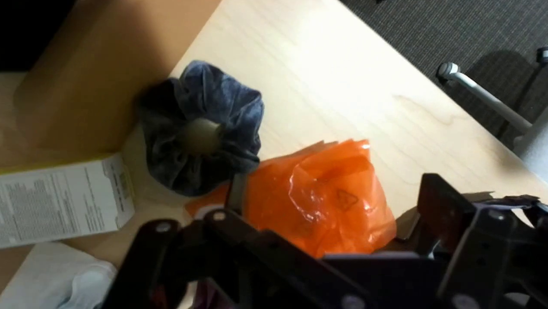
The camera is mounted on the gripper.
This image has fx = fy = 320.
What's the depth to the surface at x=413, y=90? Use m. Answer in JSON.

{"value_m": 0.250}

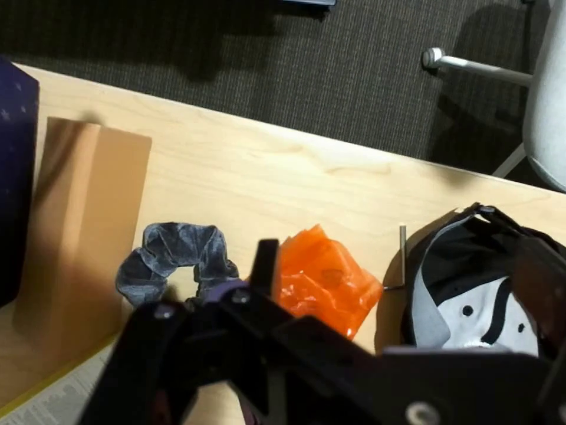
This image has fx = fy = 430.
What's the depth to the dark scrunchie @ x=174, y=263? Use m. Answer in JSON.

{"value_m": 0.345}

